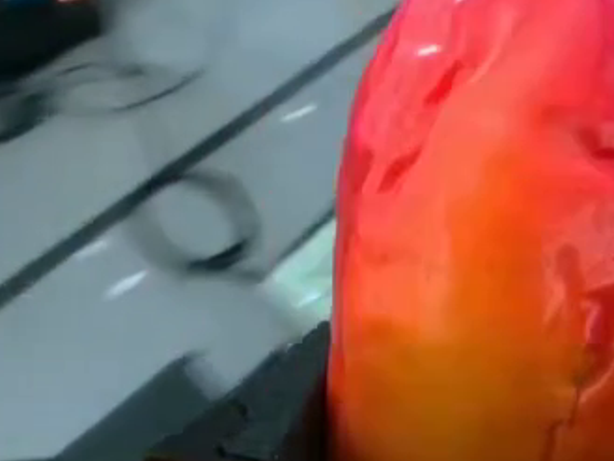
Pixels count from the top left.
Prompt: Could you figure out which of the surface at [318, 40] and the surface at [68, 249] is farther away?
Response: surface at [318, 40]

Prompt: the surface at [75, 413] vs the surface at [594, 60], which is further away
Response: surface at [75, 413]

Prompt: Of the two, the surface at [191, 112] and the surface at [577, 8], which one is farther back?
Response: surface at [191, 112]

